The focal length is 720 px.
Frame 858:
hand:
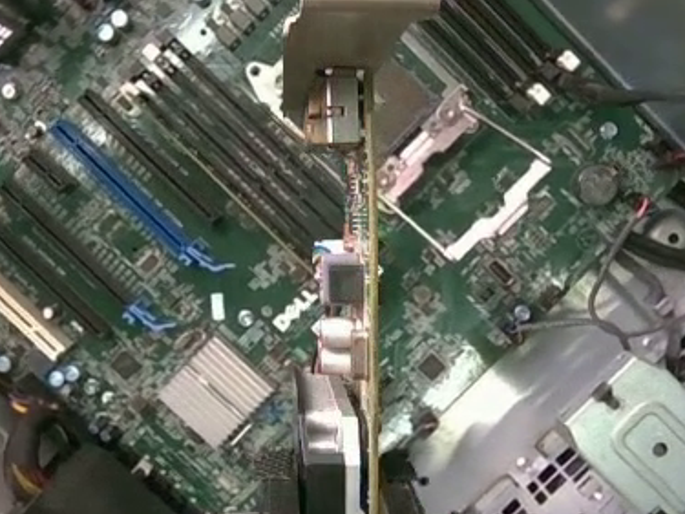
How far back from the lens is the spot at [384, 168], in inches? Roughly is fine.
Approximately 14 inches.

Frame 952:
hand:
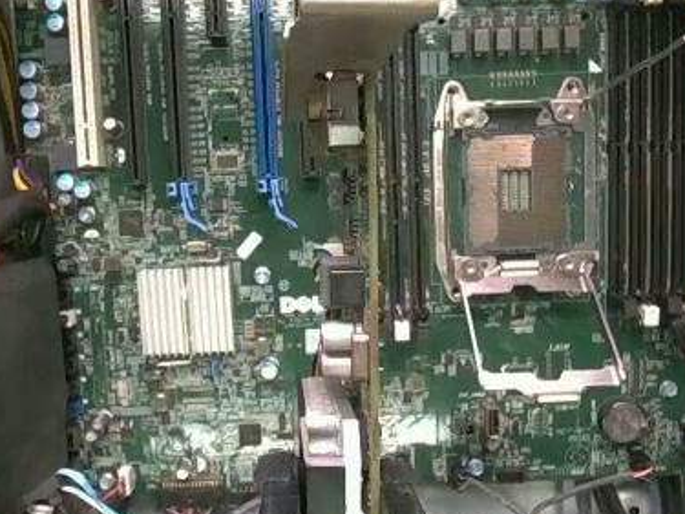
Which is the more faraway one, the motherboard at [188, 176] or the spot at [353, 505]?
The motherboard at [188, 176], I'd say.

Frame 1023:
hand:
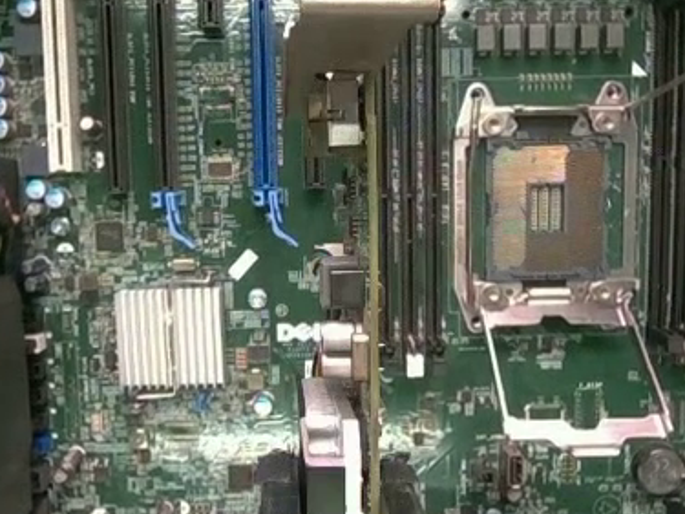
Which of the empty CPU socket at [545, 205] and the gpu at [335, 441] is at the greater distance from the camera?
The empty CPU socket is further.

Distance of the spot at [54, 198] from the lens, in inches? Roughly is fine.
It's 11 inches away.

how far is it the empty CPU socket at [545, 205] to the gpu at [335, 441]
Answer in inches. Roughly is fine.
Somewhere around 8 inches.

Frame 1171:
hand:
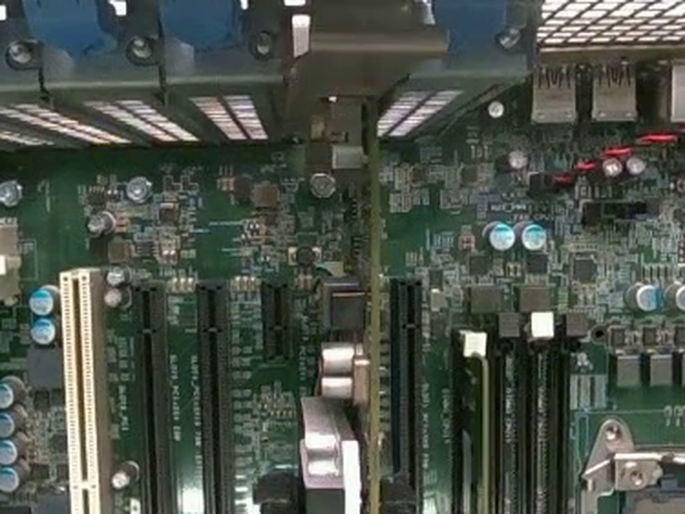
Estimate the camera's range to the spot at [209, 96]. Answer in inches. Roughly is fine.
It's about 5 inches away.

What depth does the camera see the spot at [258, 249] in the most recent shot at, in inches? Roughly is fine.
9 inches, roughly.

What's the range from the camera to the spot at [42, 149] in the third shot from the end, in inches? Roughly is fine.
The spot at [42, 149] in the third shot from the end sits about 13 inches away.

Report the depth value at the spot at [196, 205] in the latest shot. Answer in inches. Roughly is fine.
Looks like 9 inches.

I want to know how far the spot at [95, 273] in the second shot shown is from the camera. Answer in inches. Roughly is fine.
Depth: 13 inches.

